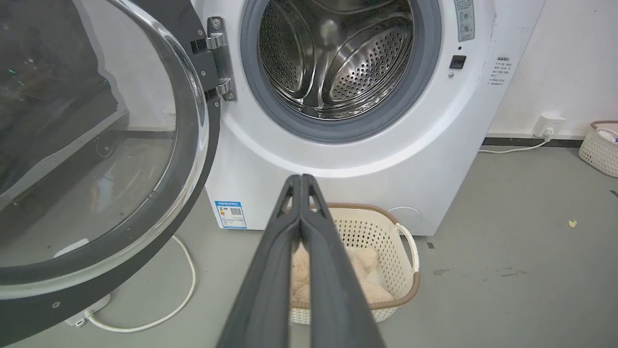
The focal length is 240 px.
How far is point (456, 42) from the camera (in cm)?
37.6
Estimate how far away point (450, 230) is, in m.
0.70
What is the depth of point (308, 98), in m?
0.80
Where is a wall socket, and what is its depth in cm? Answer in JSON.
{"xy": [550, 121], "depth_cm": 95.4}
